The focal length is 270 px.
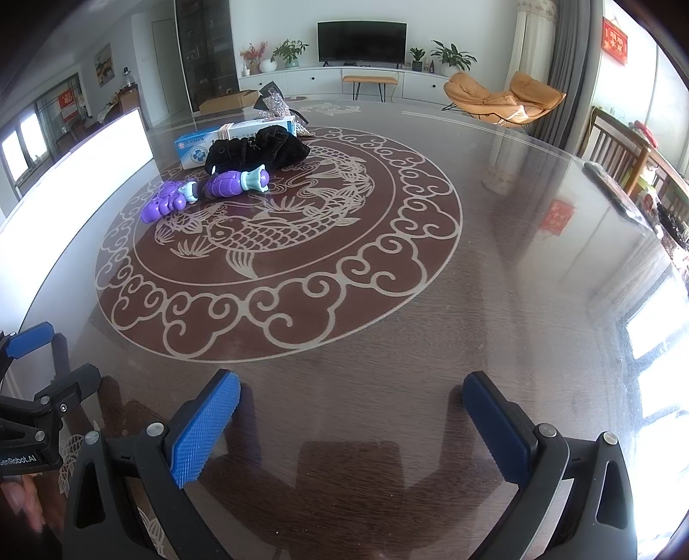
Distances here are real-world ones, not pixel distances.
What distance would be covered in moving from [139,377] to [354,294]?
133 millimetres

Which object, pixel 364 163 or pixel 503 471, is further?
pixel 364 163

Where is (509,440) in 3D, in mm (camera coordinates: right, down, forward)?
(51, 46, 64)

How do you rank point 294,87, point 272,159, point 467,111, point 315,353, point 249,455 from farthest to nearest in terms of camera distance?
point 294,87 > point 467,111 > point 272,159 > point 315,353 > point 249,455

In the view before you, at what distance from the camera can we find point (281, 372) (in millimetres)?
116

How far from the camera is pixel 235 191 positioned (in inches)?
7.58

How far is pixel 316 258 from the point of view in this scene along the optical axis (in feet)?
0.52

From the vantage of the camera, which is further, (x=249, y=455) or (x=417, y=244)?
(x=417, y=244)

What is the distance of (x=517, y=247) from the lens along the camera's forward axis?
0.17 m

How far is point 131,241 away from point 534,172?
467 mm

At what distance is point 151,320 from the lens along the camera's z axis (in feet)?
0.43

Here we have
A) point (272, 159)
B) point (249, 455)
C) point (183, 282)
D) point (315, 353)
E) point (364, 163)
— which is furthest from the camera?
point (364, 163)

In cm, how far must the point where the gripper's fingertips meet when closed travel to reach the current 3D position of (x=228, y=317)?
7.1

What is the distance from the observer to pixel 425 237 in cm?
16.9

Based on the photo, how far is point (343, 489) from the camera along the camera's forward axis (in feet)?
0.28

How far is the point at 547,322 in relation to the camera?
5.06 inches

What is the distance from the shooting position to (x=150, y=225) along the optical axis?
0.617ft

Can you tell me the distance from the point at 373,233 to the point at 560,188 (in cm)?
28.4

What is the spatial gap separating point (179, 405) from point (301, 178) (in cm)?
19.8

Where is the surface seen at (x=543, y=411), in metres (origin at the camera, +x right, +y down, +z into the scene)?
(0.099, 0.059, 0.098)

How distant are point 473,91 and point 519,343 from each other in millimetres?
2174

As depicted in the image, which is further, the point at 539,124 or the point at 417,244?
the point at 539,124

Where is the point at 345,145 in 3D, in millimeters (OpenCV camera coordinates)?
(-4, -166, 261)

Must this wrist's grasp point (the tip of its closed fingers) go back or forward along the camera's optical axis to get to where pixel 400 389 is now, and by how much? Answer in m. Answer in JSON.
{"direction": "back", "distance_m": 0.018}

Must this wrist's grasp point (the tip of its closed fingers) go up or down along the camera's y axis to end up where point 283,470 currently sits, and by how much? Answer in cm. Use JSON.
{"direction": "down", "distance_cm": 3.6}

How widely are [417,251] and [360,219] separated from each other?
1.84 inches

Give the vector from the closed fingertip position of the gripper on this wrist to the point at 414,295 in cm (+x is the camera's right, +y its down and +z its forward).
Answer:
(3.4, -3.6, 1.2)
